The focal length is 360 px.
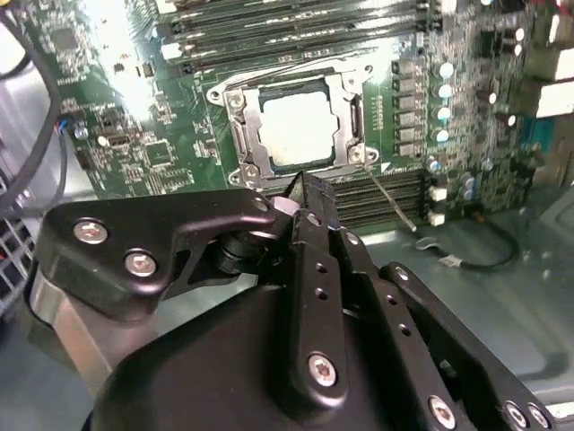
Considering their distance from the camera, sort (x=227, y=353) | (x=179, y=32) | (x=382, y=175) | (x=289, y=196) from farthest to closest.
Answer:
(x=382, y=175)
(x=179, y=32)
(x=289, y=196)
(x=227, y=353)

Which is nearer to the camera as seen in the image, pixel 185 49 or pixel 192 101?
pixel 185 49

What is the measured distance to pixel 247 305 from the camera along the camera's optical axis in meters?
0.08

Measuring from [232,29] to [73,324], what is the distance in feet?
0.59

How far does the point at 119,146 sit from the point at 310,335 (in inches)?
8.14

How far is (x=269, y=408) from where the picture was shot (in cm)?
6.1

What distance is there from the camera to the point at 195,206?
9.8 cm

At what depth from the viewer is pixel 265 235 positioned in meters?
0.11

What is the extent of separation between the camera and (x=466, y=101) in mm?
229

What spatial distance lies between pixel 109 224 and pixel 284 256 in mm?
49

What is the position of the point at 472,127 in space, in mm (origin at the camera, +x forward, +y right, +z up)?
(239, 126, 57)

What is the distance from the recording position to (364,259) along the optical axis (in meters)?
0.12

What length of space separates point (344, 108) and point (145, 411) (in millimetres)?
202

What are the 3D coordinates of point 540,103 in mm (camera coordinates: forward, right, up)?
(204, 148, 63)

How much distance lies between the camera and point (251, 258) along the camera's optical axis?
4.48 inches

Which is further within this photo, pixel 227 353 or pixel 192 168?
pixel 192 168

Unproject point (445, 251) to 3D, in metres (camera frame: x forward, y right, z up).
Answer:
(0.248, 0.112, -0.027)

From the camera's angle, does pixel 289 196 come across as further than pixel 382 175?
No

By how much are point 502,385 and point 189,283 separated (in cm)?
8.6

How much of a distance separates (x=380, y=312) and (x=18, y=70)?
244 millimetres

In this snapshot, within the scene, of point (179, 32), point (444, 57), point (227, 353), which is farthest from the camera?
point (444, 57)

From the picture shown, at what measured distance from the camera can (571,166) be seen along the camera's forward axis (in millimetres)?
220

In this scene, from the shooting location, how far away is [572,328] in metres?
0.18
